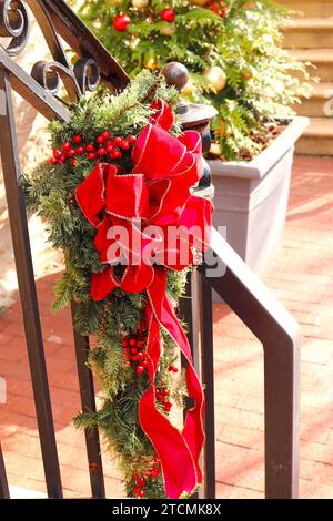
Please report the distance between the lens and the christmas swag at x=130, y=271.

159.8 centimeters

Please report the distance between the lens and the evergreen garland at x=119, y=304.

169.2 centimeters

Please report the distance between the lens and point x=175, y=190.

158.1 centimeters

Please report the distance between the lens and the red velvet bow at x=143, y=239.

156.5 centimeters

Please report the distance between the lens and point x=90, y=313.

169.9 centimeters

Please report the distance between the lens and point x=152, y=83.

166.7 centimeters

